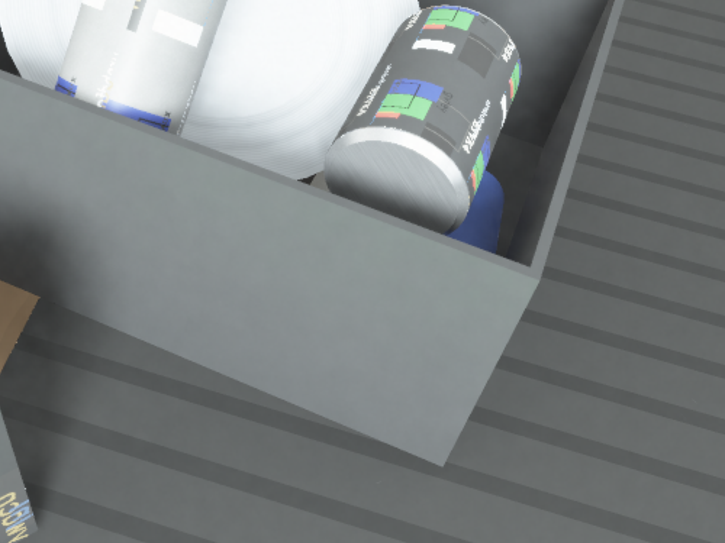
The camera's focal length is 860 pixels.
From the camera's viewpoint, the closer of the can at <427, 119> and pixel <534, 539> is the can at <427, 119>.
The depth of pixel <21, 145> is 42 centimetres.
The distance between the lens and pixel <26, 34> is 46 centimetres.
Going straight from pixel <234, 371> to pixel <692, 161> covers 42 centimetres.
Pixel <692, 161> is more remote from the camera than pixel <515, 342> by 14 centimetres.
